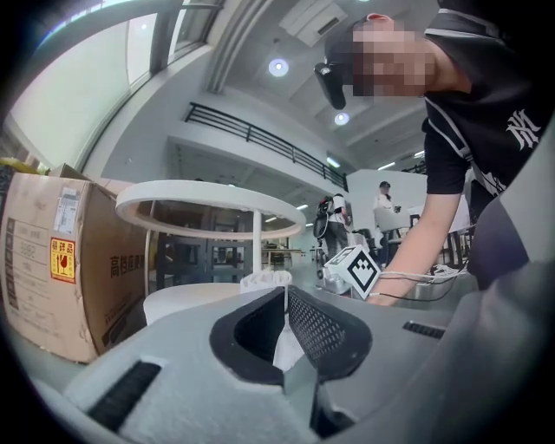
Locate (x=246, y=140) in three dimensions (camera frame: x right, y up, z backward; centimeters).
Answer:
(-88.9, 213.9, -305.2)

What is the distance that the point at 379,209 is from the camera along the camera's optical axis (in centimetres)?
124.7

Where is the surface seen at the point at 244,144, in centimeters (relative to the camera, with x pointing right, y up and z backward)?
(-85.4, 180.8, -274.5)

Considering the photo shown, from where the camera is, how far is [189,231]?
59.6 centimetres

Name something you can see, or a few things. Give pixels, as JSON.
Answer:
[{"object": "cardboard box", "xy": [56, 270]}]

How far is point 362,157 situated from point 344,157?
1991 mm

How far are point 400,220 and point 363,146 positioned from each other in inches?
284.50

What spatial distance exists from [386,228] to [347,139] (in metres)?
6.850

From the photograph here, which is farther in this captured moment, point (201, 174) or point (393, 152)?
point (393, 152)

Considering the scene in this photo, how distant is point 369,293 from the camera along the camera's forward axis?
18.1 centimetres

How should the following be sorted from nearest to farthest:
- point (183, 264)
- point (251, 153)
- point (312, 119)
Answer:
point (183, 264) → point (251, 153) → point (312, 119)

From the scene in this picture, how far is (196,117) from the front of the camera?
92.39 inches

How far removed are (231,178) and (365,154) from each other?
737.7 centimetres

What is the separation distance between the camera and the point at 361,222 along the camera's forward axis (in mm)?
4511

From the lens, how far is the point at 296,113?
4274 millimetres

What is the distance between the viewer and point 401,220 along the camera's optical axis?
0.979 m

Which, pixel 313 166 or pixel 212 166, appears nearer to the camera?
pixel 212 166

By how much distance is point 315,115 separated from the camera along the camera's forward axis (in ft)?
15.688
